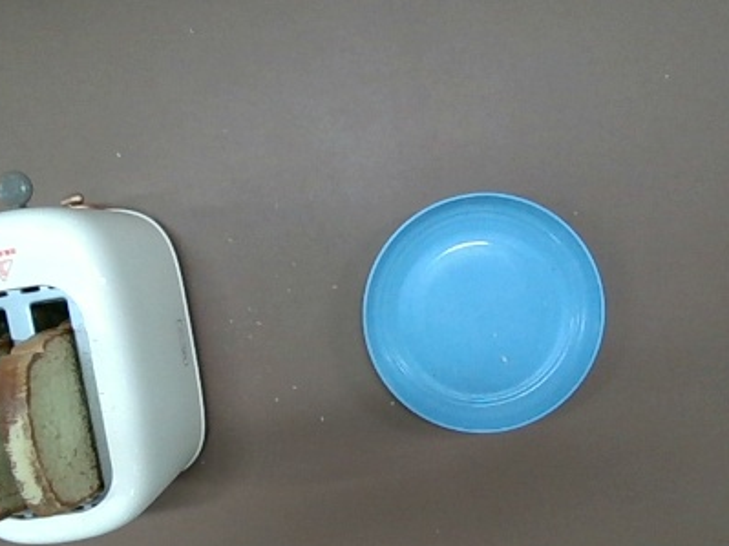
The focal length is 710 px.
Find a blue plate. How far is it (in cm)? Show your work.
Pixel: (485, 294)
Edge pixels: (364, 313), (603, 313)
Apparent size = 603 - 364 = 239 px
Actual size ≈ 19.8 cm
Distance from the camera = focal length * actual size / apparent size = 710 * 19.8 / 239 = 58.8 cm
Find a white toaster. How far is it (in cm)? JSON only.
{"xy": [17, 271], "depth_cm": 45.0}
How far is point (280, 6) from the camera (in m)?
0.586
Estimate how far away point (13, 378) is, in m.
0.394
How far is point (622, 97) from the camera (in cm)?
58.7
